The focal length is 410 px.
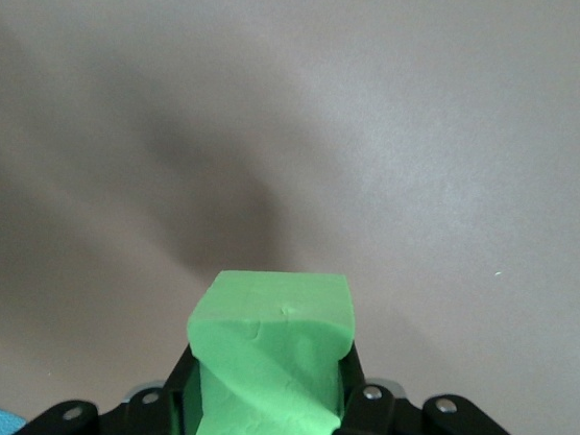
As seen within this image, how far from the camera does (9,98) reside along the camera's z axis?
0.922 feet

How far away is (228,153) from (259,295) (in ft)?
0.49

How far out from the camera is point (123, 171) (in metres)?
0.29

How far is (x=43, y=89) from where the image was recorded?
0.28 m

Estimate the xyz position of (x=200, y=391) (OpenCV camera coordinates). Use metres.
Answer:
(-0.031, 0.061, 0.143)

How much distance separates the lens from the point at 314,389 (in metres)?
0.14

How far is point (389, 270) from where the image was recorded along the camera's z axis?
0.29m

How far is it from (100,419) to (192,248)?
0.19 metres

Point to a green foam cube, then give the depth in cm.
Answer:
(271, 358), 13.8 cm

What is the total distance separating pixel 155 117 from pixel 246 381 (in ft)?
0.66

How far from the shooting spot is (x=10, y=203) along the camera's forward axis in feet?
0.98

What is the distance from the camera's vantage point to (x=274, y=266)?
295 mm

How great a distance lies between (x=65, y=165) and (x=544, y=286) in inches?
13.88

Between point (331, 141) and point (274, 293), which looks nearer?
point (274, 293)

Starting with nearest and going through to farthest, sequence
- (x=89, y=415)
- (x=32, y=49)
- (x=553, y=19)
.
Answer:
(x=89, y=415)
(x=553, y=19)
(x=32, y=49)

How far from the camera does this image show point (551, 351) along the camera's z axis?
11.53 inches

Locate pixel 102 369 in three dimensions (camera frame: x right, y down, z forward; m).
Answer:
(-0.148, 0.121, 0.324)

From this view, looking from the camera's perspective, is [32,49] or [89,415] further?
[32,49]
